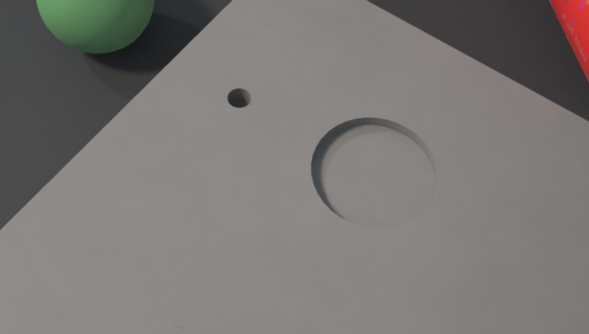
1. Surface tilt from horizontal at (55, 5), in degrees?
62
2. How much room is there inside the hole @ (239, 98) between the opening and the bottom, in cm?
0.8
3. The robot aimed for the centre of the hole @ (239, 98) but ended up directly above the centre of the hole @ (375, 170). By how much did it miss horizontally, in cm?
5.5
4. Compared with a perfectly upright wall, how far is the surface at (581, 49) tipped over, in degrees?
14
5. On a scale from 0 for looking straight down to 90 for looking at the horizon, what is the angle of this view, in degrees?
31
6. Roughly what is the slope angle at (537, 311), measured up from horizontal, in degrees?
0
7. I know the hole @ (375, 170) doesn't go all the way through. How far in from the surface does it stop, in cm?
0.5
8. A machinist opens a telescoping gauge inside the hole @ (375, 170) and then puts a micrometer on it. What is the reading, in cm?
4.4
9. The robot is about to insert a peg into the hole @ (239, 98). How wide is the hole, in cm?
0.8
